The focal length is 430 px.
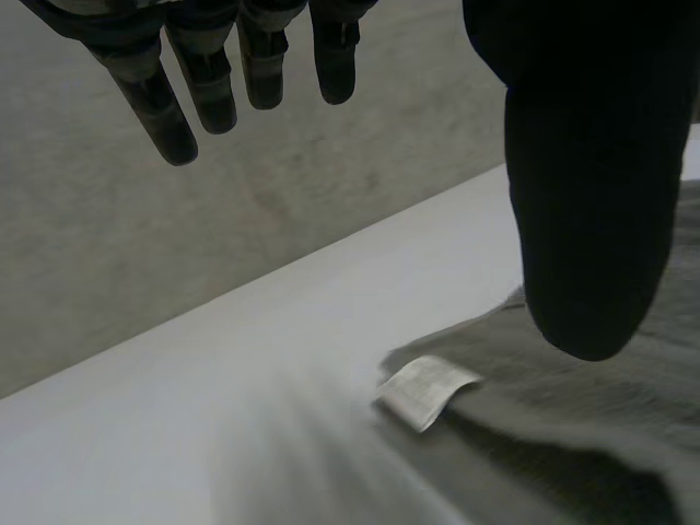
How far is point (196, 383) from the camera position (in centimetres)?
41.3

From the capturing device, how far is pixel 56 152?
0.547 m

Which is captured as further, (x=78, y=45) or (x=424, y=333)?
(x=78, y=45)

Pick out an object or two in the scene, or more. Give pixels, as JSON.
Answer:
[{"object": "small white tag", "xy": [427, 389]}]

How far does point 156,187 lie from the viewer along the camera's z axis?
60.4 cm

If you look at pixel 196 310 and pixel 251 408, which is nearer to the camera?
pixel 251 408

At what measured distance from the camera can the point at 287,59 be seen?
0.653 meters

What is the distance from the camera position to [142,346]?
568mm

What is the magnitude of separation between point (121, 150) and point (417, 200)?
1.585 ft

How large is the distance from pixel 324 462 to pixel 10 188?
1.764 ft

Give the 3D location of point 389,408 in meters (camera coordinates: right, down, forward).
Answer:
(0.026, 0.094, 0.283)

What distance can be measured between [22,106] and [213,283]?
0.325 metres

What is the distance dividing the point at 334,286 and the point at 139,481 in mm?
294

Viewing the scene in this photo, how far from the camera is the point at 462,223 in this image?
588 mm

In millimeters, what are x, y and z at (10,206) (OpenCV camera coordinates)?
(-428, -76, 535)

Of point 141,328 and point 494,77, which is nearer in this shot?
point 141,328

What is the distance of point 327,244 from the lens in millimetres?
726

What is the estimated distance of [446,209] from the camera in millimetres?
681
